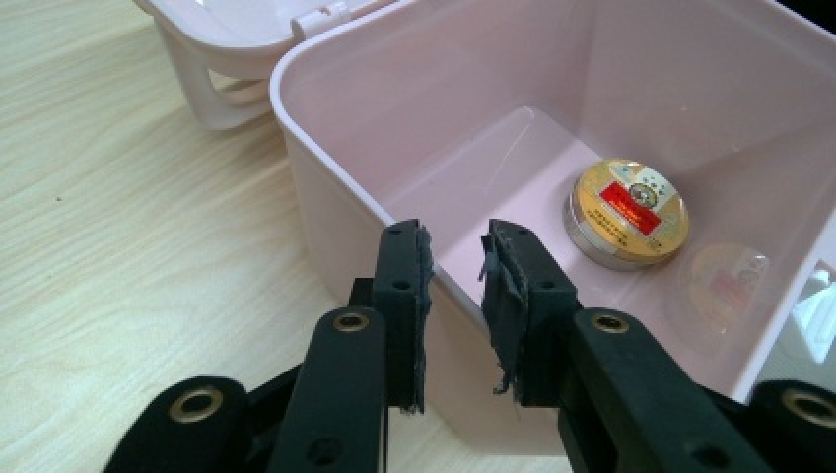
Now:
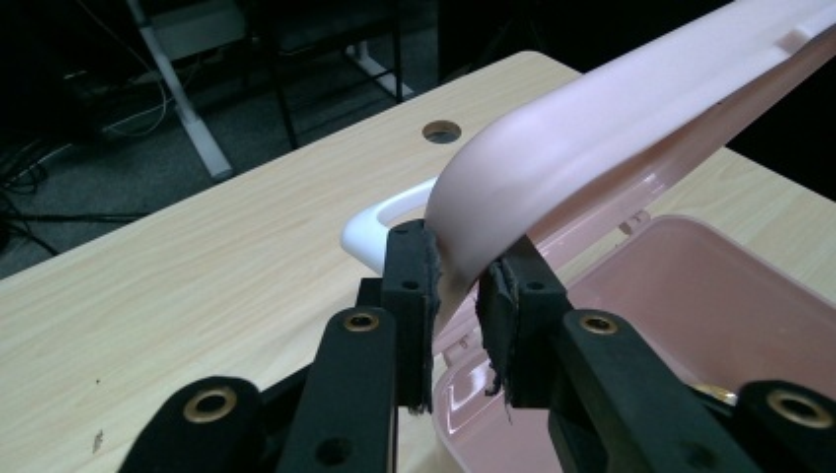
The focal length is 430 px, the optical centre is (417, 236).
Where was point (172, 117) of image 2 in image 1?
out of view
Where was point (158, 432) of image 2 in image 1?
on the gripper
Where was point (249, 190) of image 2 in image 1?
out of view
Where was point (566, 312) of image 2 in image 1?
on the gripper
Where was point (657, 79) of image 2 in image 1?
out of view
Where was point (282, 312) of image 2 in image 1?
[99, 94]
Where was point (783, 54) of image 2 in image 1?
out of view
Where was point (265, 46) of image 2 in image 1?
out of view
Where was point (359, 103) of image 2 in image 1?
out of view
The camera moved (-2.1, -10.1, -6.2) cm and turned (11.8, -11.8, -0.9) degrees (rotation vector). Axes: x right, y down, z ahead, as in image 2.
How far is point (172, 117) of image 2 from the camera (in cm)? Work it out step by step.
Match in image 1: out of view, so can't triangulate
Depth ≈ 167.3 cm
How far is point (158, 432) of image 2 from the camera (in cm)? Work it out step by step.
Match in image 1: it moves with the camera, so can't triangulate
Depth ≈ 5.3 cm
